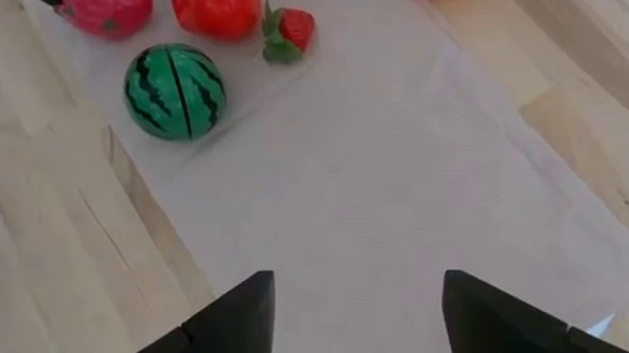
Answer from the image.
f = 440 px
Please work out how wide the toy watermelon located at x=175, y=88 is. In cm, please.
5.8 cm.
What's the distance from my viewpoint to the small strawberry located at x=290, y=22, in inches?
11.3 in.
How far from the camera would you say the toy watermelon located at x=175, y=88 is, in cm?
26.0 cm.
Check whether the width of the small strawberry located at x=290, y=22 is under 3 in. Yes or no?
Yes.
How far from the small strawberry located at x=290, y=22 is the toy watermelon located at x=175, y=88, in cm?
8.8 cm.
